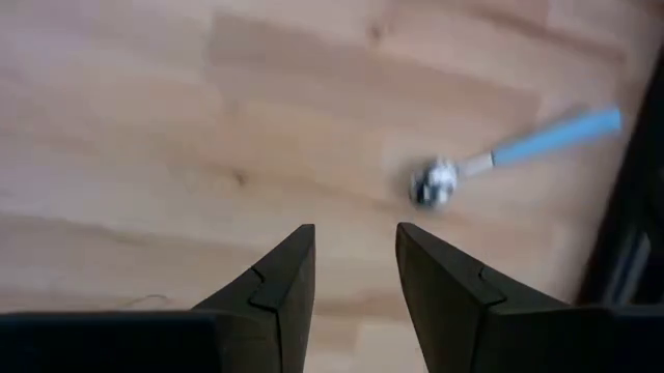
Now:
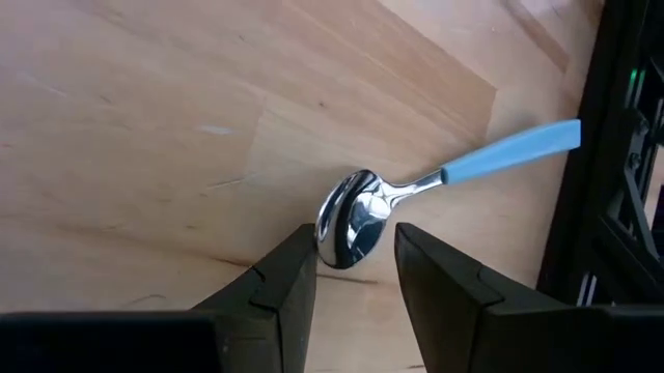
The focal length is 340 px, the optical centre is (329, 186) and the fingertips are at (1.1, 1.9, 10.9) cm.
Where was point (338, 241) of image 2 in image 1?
[422, 196]
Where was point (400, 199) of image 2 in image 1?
[464, 172]
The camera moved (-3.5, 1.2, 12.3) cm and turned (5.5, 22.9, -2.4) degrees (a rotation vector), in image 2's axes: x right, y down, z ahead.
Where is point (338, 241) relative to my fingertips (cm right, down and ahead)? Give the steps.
Same point in image 1: (422, 196)
Lens distortion: small
Without the rotation = (422, 196) rotated by (-5.5, -22.9, 2.4) degrees = (283, 230)
Disparity in x = 283 - 338 = -55 px
Pixels from centre = 283 - 329 = -46 px
Depth = (focal length · move right - pixels from centre · move ahead) / disparity = (340 · (-3.5) - (-46) · 12.3) / (-55) = (-1190 - (-565.8)) / (-55) = -624.2 / (-55) = 11.3 cm
Right of the camera = (x - centre x) · depth / focal length = (338 - 329) · 11.3 / 340 = 0.3 cm
Down from the camera = (y - centre y) · depth / focal length = (241 - 186) · 11.3 / 340 = 1.8 cm
From the fingertips = (right, down, depth) - fingertips = (0.3, 1.8, 11.3) - (1.1, 1.9, 10.9) = (-0.8, -0.1, 0.4) cm
If I closed now, would that point be between the fingertips? yes
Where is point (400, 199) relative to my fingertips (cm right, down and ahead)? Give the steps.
Same point in image 1: (464, 172)
Lens distortion: small
Without the rotation = (464, 172) rotated by (-5.5, -22.9, 2.4) degrees = (321, 207)
Disparity in x = 321 - 400 = -79 px
Pixels from centre = 321 - 329 = -8 px
Depth = (focal length · move right - pixels from centre · move ahead) / disparity = (340 · (-3.5) - (-8) · 12.3) / (-79) = (-1190 - (-98.4)) / (-79) = -1091.6 / (-79) = 13.8 cm
Right of the camera = (x - centre x) · depth / focal length = (400 - 329) · 13.8 / 340 = 2.9 cm
Down from the camera = (y - centre y) · depth / focal length = (199 - 186) · 13.8 / 340 = 0.5 cm
From the fingertips = (right, down, depth) - fingertips = (2.9, 0.5, 13.8) - (1.1, 1.9, 10.9) = (1.8, -1.4, 2.9) cm
If I closed now, would that point be between the fingertips? no
